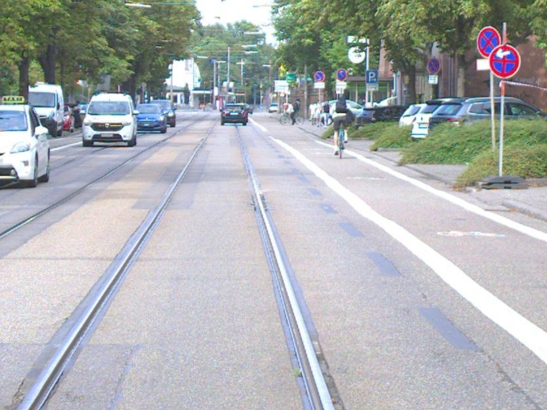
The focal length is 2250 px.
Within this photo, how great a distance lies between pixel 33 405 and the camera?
11.3 meters

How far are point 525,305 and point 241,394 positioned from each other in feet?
19.5

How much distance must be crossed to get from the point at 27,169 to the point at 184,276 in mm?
20735

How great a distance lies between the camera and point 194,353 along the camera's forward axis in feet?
44.5

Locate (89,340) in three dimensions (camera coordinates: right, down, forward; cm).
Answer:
(-116, 84, 1417)

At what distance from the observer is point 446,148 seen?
56.2 metres

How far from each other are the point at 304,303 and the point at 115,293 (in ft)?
5.25

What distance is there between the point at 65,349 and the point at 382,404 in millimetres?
3173

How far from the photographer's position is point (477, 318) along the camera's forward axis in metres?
16.2

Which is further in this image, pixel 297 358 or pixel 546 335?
pixel 546 335

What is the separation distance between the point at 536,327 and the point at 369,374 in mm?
3418

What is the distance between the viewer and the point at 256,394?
11709 mm

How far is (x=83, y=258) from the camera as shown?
2169 cm

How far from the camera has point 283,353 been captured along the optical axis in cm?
1363

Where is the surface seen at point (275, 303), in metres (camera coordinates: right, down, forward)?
(0.02, 0.73, 16.86)

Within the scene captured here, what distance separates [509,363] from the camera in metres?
13.5

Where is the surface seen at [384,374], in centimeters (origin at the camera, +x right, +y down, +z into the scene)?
(62, 94, 1255)

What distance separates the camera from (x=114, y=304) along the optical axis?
55.4ft

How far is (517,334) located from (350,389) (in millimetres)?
3301
